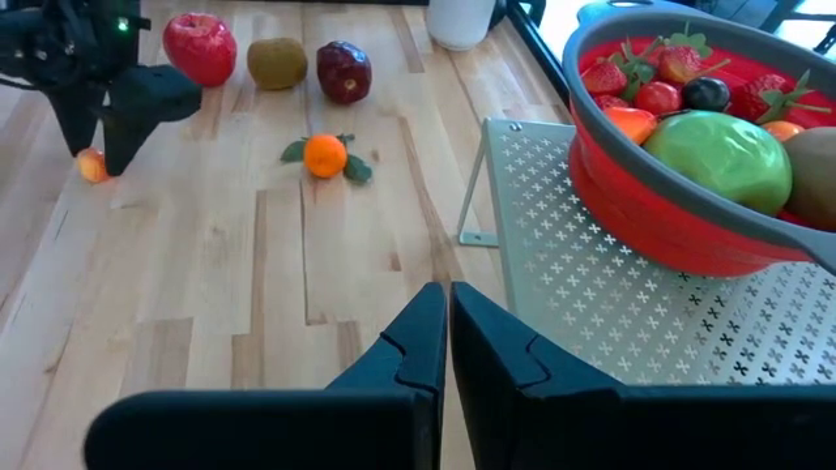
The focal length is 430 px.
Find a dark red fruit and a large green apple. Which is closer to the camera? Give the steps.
Dark red fruit: pixel (344, 65), depth ≈ 48.5 cm
Large green apple: pixel (709, 144), depth ≈ 21.0 cm
Compare the depths: 21.0 < 48.5
Closer: large green apple
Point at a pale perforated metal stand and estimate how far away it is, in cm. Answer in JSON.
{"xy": [662, 325], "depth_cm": 22.5}
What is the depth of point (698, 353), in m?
0.22
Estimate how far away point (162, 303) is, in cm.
34.3
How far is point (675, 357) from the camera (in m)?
0.21
